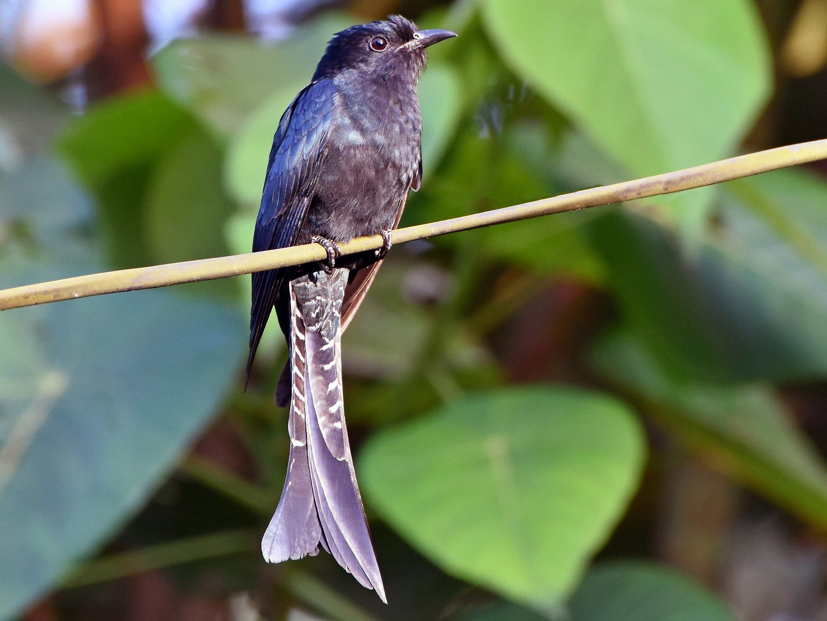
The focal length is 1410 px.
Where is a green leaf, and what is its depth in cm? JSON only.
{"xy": [508, 486], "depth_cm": 67.9}
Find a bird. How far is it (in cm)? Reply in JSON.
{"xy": [316, 300], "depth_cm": 58.2}
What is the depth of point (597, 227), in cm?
79.1
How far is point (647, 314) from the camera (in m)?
0.812
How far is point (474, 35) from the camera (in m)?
0.756
